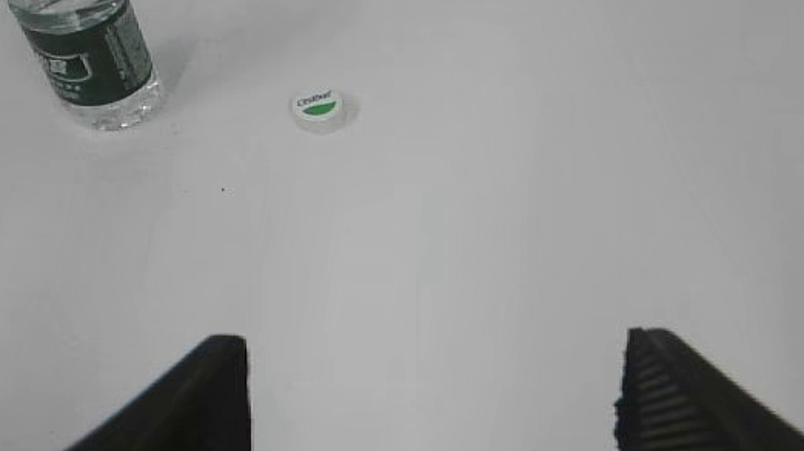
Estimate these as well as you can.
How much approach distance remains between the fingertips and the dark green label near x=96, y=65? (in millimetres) Roughly 322 millimetres ahead of the tips.
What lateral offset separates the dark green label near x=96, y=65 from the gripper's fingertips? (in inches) That's 7.2 inches left.
